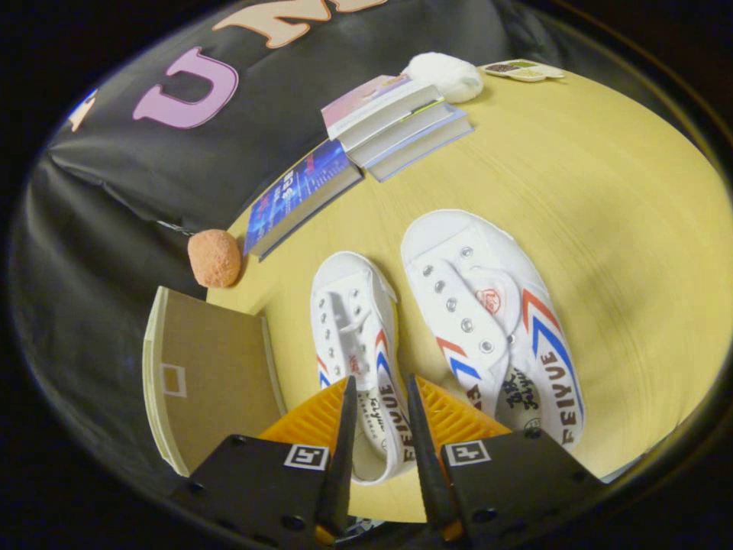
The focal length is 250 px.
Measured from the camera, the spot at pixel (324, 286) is 24.9 cm away.
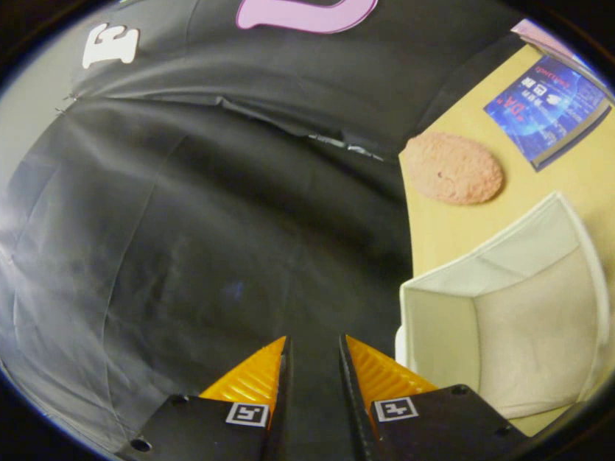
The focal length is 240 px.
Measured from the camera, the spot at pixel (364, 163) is 70.7 cm away.
